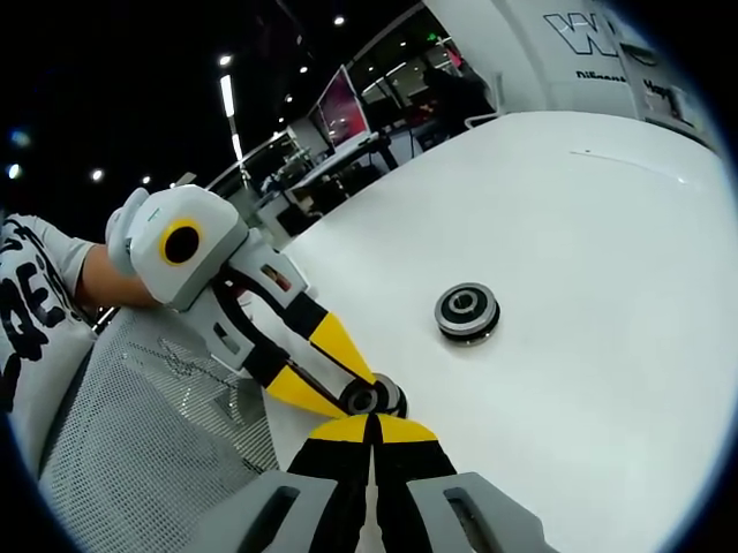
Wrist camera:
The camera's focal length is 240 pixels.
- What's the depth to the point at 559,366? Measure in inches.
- approx. 4.0 in
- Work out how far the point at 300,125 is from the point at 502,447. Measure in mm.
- approx. 5407 mm
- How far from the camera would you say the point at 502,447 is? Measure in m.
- approx. 0.091 m
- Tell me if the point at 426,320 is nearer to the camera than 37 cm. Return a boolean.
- true
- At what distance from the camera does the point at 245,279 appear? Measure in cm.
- approx. 14.9 cm
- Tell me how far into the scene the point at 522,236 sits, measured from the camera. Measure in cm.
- approx. 18.9 cm
